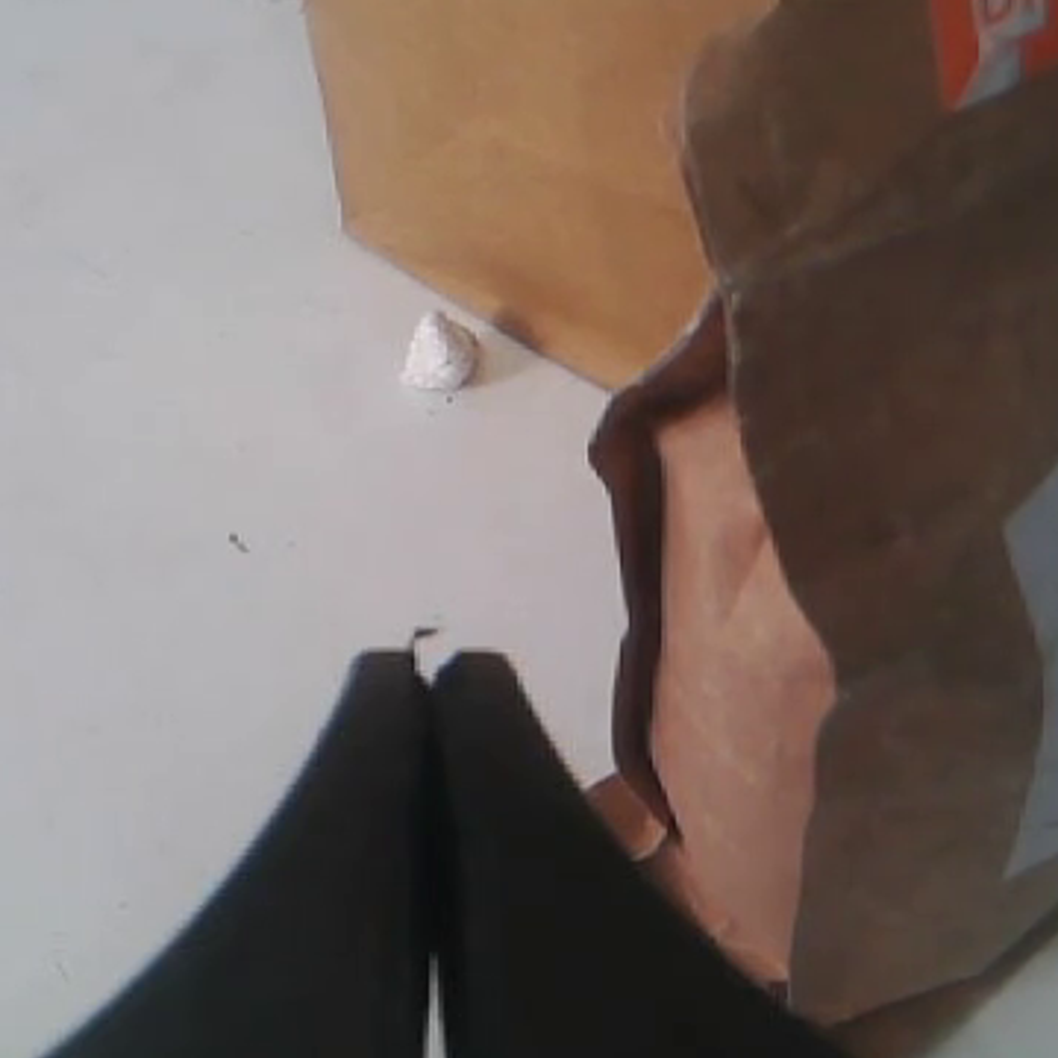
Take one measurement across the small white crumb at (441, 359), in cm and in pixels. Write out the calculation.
Actual size ≈ 1.9 cm
Opposite edges: (435, 392), (450, 317)
Size in the image = √((450 − 435)² + (392 − 317)²) = 76 px
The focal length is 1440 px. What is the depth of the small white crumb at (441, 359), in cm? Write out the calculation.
Depth = focal length × actual size ÷ size in the image = 1440 × 1.9 ÷ 76 = 36.0 cm
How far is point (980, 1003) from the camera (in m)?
0.230
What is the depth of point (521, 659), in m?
0.292
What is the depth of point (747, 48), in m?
0.129
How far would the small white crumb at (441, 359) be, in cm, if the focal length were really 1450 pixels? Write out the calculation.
Depth = focal length × actual size ÷ size in the image = 1450 × 1.9 ÷ 76 = 36.2 cm
